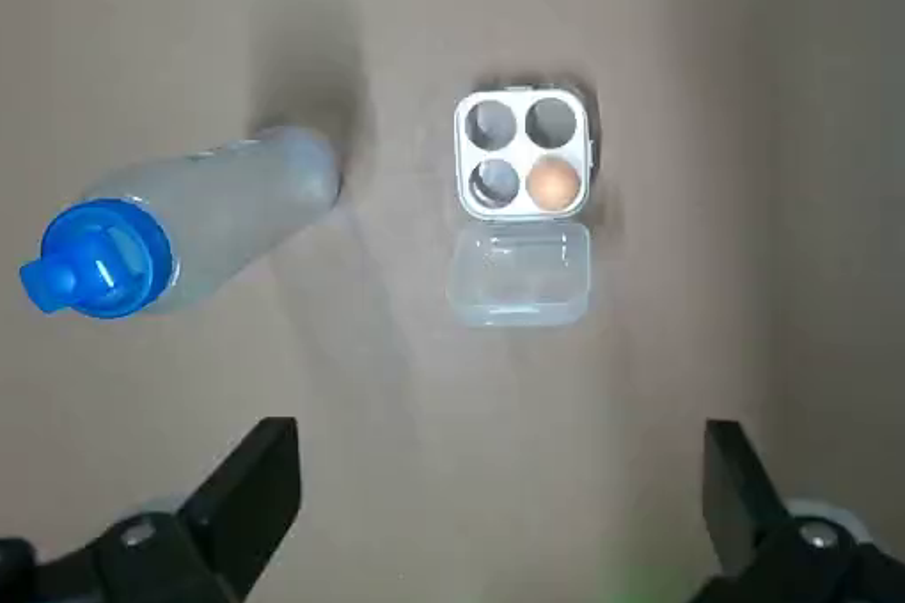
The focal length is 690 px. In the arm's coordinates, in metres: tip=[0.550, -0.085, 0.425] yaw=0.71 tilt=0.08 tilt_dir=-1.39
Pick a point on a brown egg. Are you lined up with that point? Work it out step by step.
Brown egg: pixel (552, 180)
Going straight down, the gripper lands at: (560, 174)
Offset right in the picture ≈ -0.006 m
Offset up in the picture ≈ -0.004 m
Picture right, in the arm's axes = (cos(yaw), sin(yaw)) = (cos(0.71), sin(0.71)) = (0.758, 0.652)
Picture up, in the arm's axes = (-sin(yaw), cos(yaw)) = (-0.652, 0.758)
Move = offset right × picture right + offset up × picture up = -0.006 × (0.758, 0.652) + (-0.004) × (-0.652, 0.758) = (-0.002, -0.007) m
Goal = tip + move = (0.550, -0.085) + (-0.002, -0.007) = (0.548, -0.092) m
Length of the move = √((-0.002)² + (-0.007)²) = 0.007 m
Lined up (within 0.02 m)? 0.007 < 0.02, so yes
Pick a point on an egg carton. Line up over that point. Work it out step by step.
Egg carton: pixel (510, 126)
Going straight down, the gripper lands at: (560, 174)
Offset right in the picture ≈ -0.041 m
Offset up in the picture ≈ 0.035 m
Picture right, in the arm's axes = (cos(yaw), sin(yaw)) = (cos(0.71), sin(0.71)) = (0.758, 0.652)
Picture up, in the arm's axes = (-sin(yaw), cos(yaw)) = (-0.652, 0.758)
Move = offset right × picture right + offset up × picture up = -0.041 × (0.758, 0.652) + 0.035 × (-0.652, 0.758) = (-0.054, 0.000) m
Goal = tip + move = (0.550, -0.085) + (-0.054, 0.000) = (0.496, -0.085) m
Length of the move = √((-0.054)² + 0.000²) = 0.054 m
Lined up before the move (within 0.02 m)? 0.054 ≥ 0.02, so no
